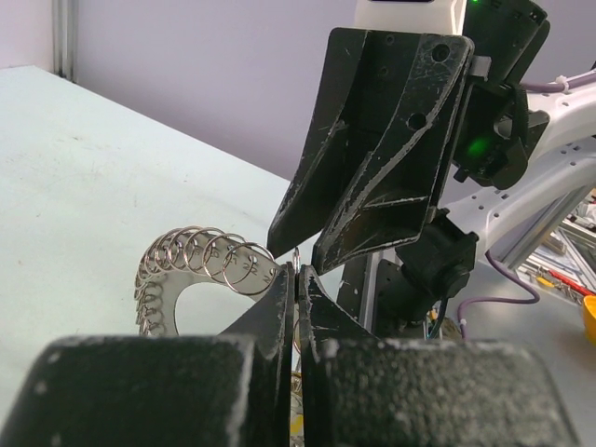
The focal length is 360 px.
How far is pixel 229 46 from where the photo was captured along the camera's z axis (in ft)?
2.265

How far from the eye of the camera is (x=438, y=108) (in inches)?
6.32

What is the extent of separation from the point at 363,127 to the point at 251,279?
3.69 inches

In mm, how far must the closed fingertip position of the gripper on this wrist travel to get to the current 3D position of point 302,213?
33

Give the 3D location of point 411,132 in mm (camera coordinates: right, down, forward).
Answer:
(49, -41, 160)

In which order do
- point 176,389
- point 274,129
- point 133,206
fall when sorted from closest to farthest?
point 176,389, point 133,206, point 274,129

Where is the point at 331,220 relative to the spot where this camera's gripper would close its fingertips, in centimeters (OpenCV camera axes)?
(1.5, -2.0, 0.7)

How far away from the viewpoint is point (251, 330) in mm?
81

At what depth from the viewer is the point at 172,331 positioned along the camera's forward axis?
214 millimetres

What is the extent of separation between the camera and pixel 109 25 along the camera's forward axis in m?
0.727

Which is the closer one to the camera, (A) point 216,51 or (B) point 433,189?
(B) point 433,189

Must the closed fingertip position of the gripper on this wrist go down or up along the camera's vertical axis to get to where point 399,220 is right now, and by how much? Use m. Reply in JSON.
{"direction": "up", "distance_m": 0.021}

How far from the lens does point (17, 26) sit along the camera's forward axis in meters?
0.654

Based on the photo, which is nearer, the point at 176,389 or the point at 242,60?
the point at 176,389

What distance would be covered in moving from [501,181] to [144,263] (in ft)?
0.874

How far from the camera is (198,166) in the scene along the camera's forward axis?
2.084 ft

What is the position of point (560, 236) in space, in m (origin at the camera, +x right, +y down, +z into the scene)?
(0.720, 0.027, 1.001)

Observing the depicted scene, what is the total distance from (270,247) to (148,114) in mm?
759

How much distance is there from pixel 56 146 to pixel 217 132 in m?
0.317

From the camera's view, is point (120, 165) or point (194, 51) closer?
point (120, 165)

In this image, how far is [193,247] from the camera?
18.0cm

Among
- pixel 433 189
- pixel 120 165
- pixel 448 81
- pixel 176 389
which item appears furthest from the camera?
pixel 120 165

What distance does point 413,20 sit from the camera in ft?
0.565

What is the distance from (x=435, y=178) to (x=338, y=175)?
49 millimetres

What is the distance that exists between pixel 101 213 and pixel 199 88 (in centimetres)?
39.3

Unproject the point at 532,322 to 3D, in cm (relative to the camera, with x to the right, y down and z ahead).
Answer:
(39.2, 16.3, 61.2)

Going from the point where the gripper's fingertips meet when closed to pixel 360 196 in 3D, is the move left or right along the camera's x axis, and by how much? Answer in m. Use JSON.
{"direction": "right", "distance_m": 0.028}
